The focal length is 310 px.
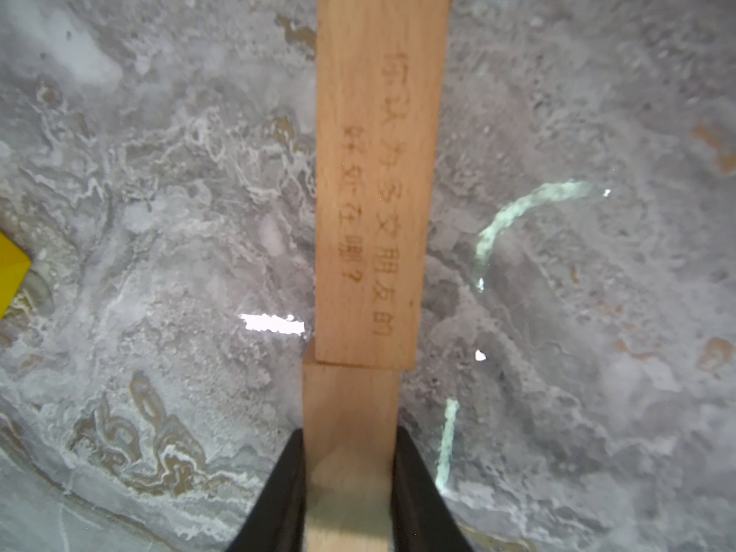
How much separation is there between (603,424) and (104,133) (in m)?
0.16

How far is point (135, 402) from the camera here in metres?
0.10

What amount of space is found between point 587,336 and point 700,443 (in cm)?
4.4

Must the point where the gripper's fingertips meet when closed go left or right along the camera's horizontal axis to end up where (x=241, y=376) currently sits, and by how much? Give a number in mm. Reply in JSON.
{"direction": "left", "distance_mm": 34}

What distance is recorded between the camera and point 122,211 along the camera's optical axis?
0.276 feet

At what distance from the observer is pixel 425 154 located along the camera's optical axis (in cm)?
6.2

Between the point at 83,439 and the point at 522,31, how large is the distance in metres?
0.18

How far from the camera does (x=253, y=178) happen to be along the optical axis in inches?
3.13

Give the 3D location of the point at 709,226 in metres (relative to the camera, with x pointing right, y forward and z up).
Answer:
(0.078, 0.077, 0.011)

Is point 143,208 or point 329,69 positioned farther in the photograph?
point 143,208

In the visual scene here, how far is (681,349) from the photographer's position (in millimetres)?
86

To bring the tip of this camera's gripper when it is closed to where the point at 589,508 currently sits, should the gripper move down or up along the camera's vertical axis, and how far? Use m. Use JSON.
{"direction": "down", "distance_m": 0.017}

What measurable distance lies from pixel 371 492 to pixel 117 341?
0.297 ft

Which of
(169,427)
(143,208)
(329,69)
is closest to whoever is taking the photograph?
(329,69)

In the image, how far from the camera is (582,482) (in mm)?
99

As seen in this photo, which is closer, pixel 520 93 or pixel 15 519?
pixel 520 93

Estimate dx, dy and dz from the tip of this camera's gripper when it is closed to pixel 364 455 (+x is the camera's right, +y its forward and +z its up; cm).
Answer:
(0.5, -1.3, 0.5)

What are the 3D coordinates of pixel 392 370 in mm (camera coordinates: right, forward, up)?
(6, 77, -21)

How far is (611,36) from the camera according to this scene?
68 millimetres

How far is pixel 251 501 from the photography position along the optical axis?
0.11m

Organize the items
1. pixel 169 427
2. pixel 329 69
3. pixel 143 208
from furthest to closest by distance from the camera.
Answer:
pixel 169 427 > pixel 143 208 > pixel 329 69

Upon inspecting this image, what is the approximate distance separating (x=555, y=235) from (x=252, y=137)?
0.260 feet

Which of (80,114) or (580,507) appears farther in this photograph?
(580,507)

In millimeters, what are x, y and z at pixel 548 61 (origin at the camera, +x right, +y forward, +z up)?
(39, 70, 43)

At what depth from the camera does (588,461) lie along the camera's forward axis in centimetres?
9.7

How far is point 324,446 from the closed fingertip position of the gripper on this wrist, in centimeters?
1.6

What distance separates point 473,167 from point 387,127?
2.6cm
